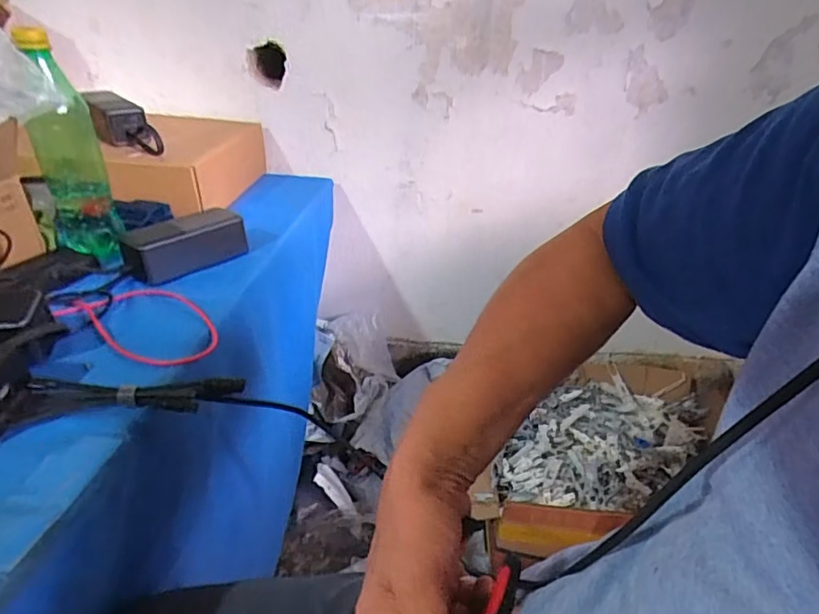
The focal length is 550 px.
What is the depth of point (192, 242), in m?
0.623
